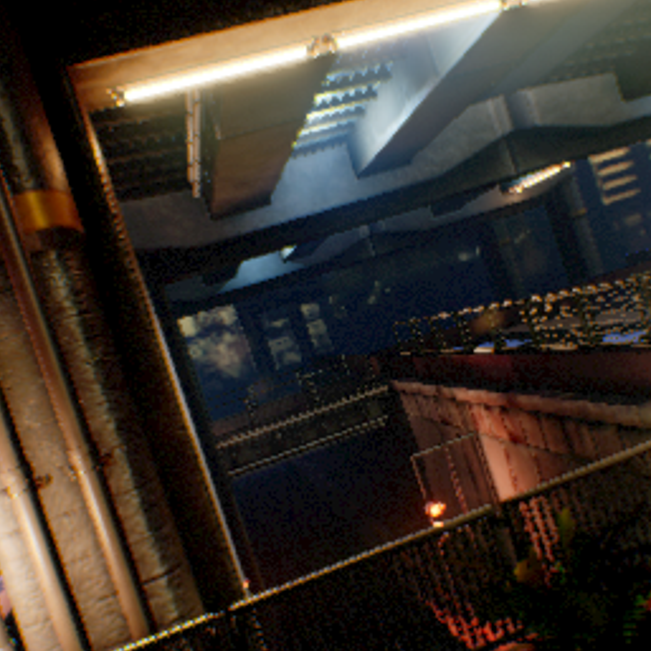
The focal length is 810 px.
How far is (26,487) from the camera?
21.9 feet

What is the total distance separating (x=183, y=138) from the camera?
76.5 ft

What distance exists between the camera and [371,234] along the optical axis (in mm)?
57069

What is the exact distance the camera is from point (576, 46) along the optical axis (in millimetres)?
27012

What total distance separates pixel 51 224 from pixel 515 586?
4767 millimetres

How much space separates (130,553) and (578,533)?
3.62 m

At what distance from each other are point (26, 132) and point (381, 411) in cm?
2801

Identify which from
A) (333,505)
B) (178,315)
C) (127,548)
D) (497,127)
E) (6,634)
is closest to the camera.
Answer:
(127,548)

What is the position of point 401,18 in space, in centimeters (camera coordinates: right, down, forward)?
(92, -355, 941)

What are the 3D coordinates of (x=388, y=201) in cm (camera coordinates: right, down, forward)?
(255, -476, 3113)

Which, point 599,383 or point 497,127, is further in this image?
point 497,127

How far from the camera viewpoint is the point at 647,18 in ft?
84.4

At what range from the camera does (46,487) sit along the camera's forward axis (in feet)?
22.6

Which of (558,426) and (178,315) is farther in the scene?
(178,315)

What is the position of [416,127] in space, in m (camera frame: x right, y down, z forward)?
(2.78, -5.83, 23.89)

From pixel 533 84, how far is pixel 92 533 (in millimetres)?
27821

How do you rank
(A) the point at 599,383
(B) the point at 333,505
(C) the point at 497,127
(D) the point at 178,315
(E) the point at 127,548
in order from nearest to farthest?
(E) the point at 127,548 < (A) the point at 599,383 < (C) the point at 497,127 < (B) the point at 333,505 < (D) the point at 178,315

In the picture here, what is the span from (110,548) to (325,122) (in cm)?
2079

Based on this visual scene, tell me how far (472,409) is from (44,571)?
57.9ft

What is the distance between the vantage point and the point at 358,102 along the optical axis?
2406 centimetres

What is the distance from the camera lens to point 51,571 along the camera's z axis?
6.68 meters

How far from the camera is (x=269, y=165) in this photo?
2278 centimetres

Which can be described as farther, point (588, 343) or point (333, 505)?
point (333, 505)
